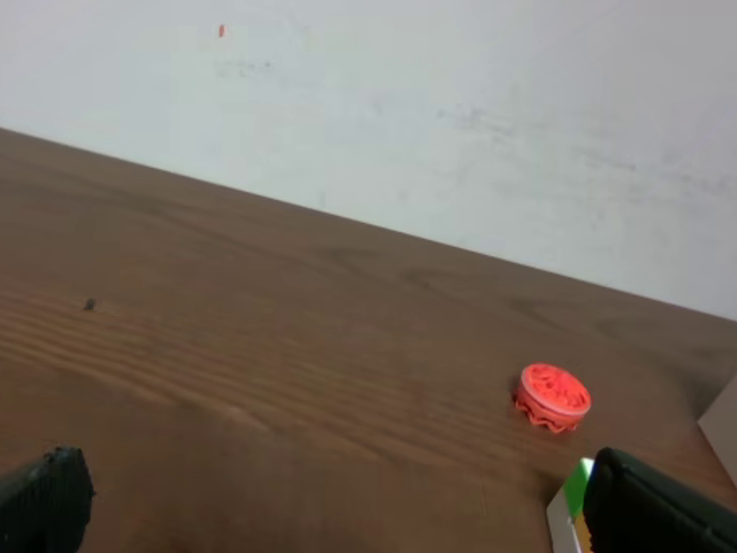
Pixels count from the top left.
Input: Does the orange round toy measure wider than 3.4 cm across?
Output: yes
